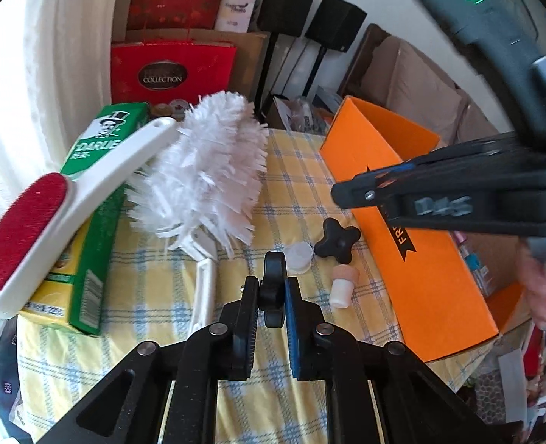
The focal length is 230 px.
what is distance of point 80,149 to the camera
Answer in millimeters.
148 mm
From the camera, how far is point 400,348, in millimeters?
61 mm
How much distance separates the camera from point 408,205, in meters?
0.076 m
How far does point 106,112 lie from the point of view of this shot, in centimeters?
18.4 cm
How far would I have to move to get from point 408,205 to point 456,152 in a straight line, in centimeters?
8.3 cm
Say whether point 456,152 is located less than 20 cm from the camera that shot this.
Yes
